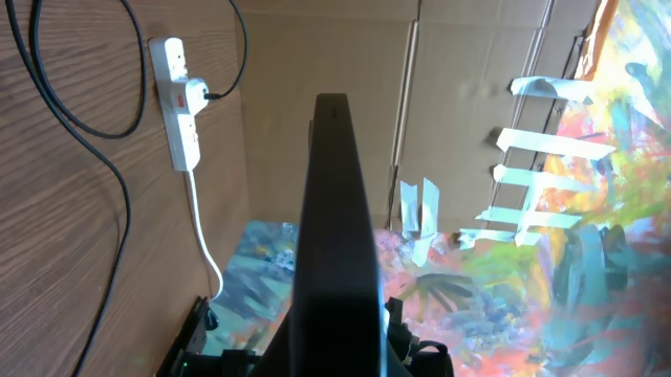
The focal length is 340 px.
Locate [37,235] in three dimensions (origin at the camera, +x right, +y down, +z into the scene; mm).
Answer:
(-280, 43, 315)

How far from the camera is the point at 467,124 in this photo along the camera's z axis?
93.3cm

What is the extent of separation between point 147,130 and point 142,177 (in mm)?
68

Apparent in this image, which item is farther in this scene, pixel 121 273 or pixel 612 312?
pixel 612 312

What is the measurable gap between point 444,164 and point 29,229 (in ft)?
2.981

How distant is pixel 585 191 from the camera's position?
1.024 m

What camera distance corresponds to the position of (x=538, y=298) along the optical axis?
1.228 m

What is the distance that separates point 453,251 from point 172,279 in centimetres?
87.5

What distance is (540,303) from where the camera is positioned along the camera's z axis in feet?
4.051

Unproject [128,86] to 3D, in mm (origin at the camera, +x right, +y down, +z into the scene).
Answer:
(-269, -133, 436)

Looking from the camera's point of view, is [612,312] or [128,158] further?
[612,312]

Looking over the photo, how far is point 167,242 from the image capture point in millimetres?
562

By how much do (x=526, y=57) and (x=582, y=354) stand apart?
3.952 feet

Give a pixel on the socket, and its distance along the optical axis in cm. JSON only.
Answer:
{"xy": [176, 100], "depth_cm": 49.7}

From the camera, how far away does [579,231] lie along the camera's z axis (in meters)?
1.092

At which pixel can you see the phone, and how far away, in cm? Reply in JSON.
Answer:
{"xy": [336, 230], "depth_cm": 6.8}

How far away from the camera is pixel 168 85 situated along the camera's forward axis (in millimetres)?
498

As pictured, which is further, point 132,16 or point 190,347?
point 190,347

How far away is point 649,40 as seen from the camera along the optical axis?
83.0cm
